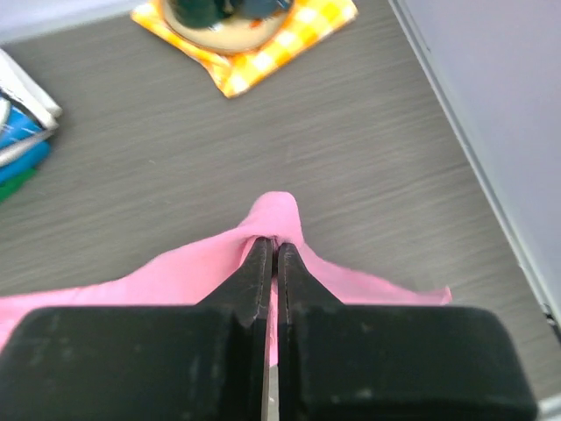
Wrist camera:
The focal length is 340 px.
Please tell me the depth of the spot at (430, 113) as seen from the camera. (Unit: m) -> 0.495 metres from the camera.
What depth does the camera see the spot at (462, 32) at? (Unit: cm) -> Estimated at 47.4 centimetres.
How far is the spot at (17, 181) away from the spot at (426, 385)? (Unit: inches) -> Looks like 22.0 inches.
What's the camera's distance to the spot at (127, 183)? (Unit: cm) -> 46.3 centimetres from the camera.
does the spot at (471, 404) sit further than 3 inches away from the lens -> no
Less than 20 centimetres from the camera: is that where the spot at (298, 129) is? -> no
